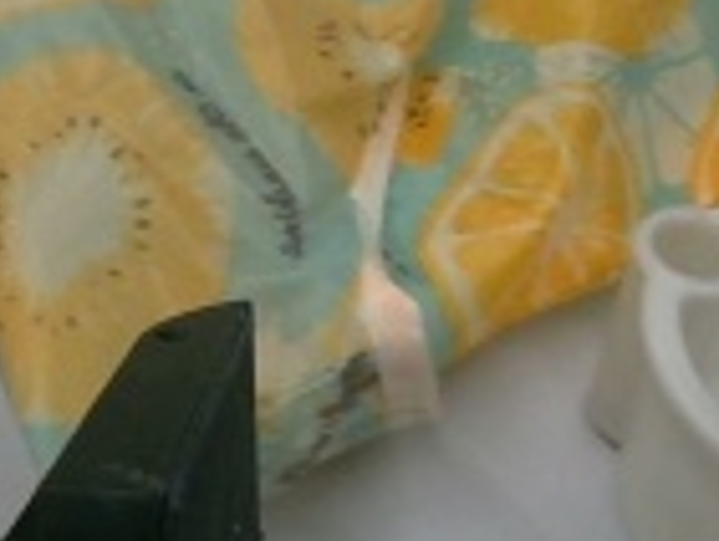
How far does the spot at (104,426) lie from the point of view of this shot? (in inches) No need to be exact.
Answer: 3 in.
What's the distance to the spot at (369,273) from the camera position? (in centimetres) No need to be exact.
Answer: 15 cm.
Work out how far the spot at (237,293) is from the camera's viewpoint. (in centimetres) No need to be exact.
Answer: 15 cm.
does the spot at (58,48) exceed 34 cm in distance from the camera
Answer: No.
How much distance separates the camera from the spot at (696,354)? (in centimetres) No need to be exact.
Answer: 15 cm.
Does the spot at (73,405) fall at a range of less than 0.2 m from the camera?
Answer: Yes.
